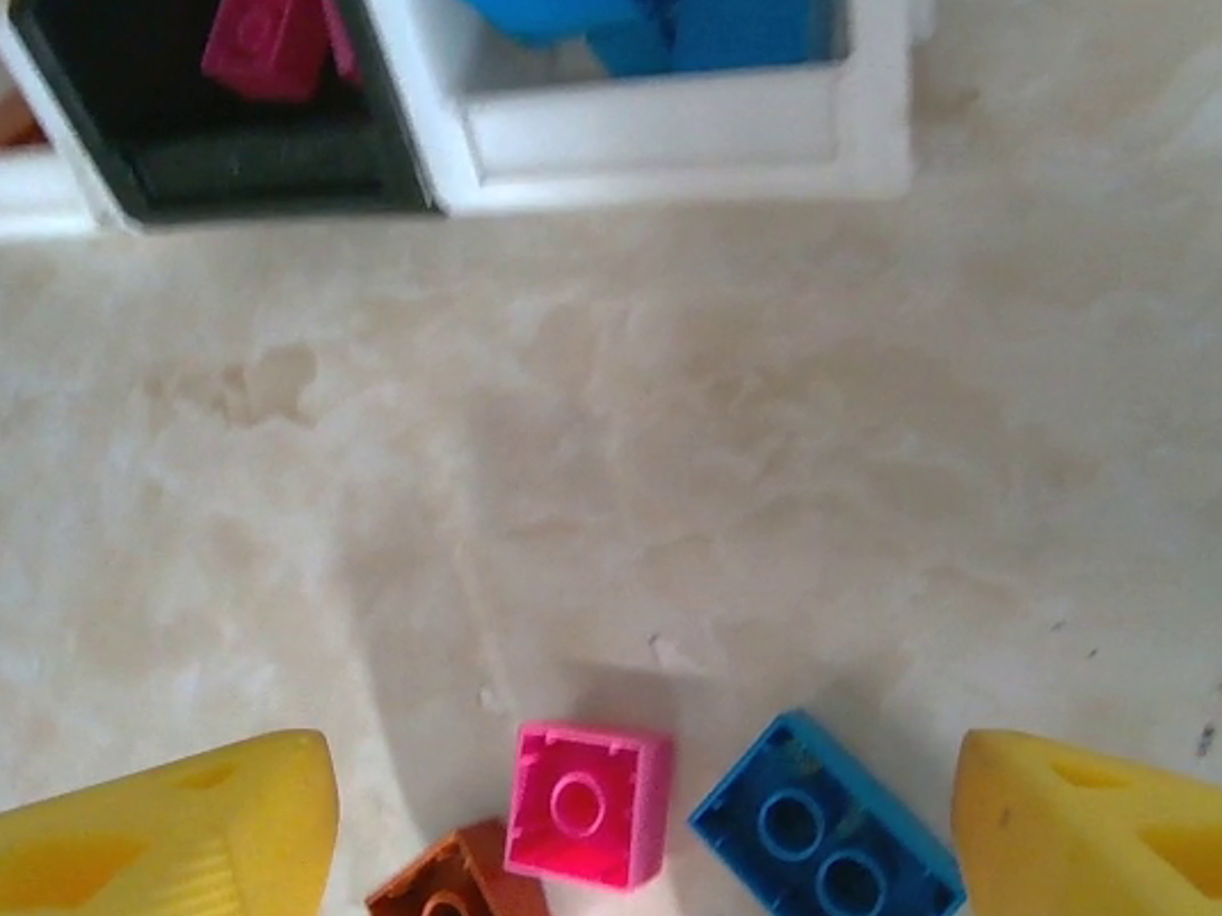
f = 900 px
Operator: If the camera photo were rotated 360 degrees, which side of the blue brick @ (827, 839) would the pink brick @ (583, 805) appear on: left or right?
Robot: left
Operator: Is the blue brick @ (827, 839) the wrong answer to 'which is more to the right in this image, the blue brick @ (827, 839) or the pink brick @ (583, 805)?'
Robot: no
